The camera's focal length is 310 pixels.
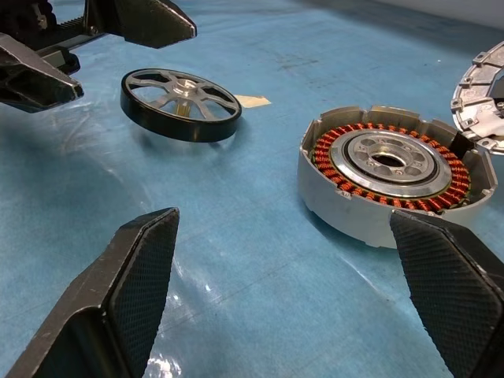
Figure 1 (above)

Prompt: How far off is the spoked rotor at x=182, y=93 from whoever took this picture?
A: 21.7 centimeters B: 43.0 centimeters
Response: A

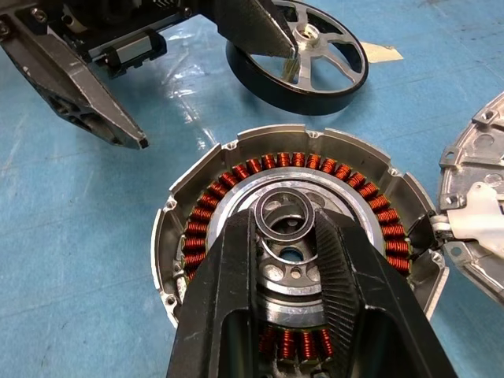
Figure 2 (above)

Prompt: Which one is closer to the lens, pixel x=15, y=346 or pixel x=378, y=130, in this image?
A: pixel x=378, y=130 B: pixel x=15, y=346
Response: B

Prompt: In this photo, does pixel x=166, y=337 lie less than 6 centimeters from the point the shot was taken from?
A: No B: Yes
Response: A

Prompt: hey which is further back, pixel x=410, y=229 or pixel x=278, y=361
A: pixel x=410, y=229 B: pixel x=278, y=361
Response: A

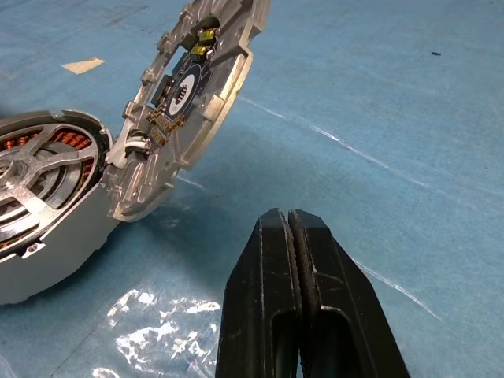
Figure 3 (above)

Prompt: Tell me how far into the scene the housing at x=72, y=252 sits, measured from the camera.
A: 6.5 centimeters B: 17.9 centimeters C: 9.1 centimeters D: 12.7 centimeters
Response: D

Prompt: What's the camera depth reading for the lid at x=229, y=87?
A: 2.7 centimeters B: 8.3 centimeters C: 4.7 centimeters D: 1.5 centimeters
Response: B

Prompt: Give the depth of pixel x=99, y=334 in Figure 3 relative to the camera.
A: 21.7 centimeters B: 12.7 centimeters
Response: B

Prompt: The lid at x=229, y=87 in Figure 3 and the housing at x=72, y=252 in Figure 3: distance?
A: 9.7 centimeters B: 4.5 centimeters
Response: A

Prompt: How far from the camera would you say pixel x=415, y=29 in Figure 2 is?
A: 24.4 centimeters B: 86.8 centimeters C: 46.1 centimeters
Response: A

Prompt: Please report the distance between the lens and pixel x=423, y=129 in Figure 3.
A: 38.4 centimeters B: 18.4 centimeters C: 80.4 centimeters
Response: B

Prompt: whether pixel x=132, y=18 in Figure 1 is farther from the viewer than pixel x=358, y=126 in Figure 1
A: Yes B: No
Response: B

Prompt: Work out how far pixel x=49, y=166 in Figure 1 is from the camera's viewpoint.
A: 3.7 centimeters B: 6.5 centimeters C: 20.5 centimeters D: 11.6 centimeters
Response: C

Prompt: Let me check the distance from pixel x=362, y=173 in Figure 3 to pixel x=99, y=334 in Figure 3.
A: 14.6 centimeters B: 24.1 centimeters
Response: A

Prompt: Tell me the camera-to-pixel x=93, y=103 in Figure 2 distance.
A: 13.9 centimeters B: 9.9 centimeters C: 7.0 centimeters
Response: B

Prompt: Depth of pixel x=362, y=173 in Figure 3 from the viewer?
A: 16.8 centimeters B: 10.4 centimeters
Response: A

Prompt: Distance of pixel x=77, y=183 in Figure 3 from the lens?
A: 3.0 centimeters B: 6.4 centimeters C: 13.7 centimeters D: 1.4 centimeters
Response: C

